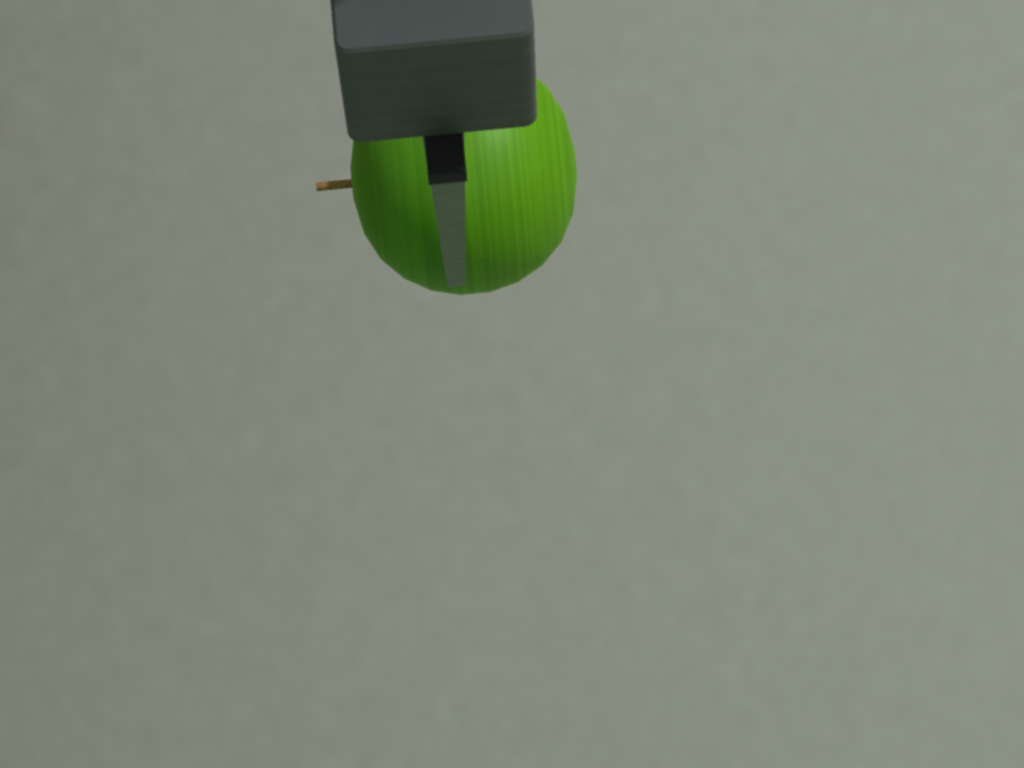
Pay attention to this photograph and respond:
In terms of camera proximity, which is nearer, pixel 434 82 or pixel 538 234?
pixel 434 82

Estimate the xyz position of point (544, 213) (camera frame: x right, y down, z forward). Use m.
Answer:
(0.009, -0.047, 0.901)

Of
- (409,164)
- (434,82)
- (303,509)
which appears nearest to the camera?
(434,82)

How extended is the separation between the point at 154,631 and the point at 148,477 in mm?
90

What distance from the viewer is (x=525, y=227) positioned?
89.9 cm

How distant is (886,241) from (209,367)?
1.290 ft

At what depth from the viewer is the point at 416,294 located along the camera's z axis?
186.2cm

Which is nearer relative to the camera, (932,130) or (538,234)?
(538,234)

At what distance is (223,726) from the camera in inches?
69.55

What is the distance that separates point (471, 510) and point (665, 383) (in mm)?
133

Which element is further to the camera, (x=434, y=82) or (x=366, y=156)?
(x=366, y=156)

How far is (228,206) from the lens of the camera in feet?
6.181

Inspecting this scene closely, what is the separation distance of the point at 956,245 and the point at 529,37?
115.5 cm

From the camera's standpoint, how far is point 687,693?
5.809 feet

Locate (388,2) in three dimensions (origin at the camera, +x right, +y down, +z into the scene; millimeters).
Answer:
(-28, -87, 744)

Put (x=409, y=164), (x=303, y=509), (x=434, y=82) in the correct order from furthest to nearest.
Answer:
1. (x=303, y=509)
2. (x=409, y=164)
3. (x=434, y=82)

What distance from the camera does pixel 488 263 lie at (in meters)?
0.902

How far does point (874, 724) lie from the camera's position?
5.784ft

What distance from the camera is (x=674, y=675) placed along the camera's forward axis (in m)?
1.775

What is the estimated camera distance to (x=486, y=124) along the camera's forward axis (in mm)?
778

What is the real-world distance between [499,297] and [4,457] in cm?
29.3

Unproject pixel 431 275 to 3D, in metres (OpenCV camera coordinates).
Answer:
(-0.022, -0.030, 0.907)

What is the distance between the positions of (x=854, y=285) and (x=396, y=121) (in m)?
1.111
